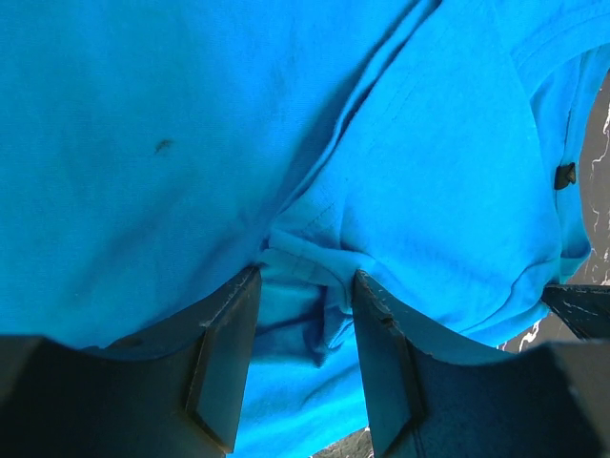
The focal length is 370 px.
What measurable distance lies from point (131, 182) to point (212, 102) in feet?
0.120

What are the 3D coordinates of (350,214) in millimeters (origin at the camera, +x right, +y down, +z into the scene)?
(19, -8, 160)

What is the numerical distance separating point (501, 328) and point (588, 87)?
0.165 metres

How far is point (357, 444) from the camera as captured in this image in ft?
0.739

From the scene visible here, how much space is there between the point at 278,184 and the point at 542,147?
0.176 metres

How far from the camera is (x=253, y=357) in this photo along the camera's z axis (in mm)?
160

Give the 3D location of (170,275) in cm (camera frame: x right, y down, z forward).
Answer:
(-4.9, 1.5, 13.2)

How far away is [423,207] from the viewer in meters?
0.184

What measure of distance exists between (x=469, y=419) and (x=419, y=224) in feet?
0.458

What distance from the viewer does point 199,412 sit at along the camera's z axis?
7.9cm

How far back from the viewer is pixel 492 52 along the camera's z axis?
0.565 ft

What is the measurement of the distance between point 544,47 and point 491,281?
0.436 feet

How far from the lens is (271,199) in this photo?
14.4 cm

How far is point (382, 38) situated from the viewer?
0.481ft

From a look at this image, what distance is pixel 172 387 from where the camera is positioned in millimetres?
64

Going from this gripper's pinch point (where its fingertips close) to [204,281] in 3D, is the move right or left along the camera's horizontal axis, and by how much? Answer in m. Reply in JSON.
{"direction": "left", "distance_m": 0.036}

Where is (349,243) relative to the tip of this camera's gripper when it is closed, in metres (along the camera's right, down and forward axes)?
(0.021, -0.014, 0.015)

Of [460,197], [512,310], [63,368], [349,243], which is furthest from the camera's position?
[512,310]

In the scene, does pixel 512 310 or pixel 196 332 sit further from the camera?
pixel 512 310

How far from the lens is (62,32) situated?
97 millimetres

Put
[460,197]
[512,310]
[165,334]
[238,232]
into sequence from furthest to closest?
[512,310] → [460,197] → [238,232] → [165,334]

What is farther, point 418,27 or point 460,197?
point 460,197

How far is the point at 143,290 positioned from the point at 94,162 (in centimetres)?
4.6

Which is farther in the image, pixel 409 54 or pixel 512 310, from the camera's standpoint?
pixel 512 310

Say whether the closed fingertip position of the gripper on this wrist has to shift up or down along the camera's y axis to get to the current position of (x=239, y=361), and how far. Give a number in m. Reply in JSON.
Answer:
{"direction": "down", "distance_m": 0.024}

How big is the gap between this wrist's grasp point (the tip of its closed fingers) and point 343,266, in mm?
21

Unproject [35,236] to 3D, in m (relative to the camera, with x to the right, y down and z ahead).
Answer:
(-0.080, 0.001, 0.108)
